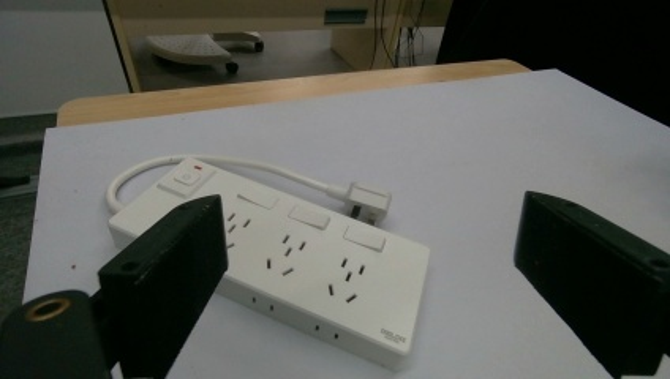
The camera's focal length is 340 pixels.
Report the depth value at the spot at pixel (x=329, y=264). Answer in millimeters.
Its depth is about 232 millimeters.
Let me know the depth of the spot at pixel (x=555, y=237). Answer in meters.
Looks like 0.083 meters.
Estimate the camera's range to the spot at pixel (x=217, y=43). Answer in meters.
About 1.908 meters.
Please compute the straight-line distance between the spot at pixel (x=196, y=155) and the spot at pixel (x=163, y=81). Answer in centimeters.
It's about 155.6 centimeters.
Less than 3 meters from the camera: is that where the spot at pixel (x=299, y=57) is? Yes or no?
Yes
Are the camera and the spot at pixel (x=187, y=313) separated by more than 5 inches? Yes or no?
No
